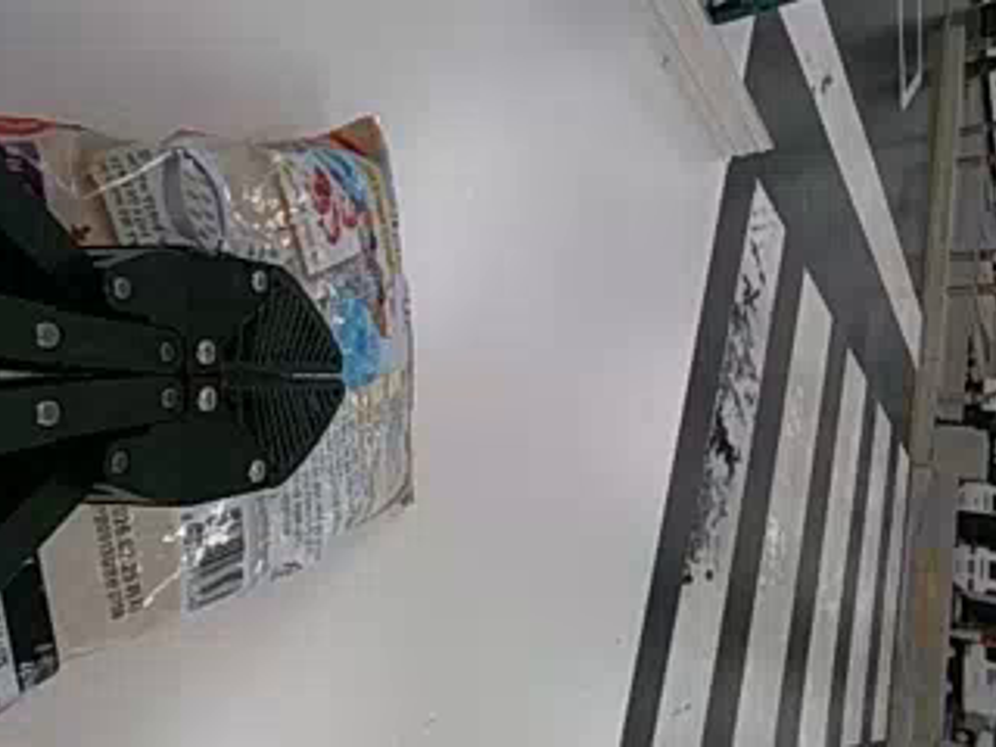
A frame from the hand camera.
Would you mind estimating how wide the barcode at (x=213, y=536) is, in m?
0.015 m.
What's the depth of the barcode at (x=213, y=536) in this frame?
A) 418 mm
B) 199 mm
B)
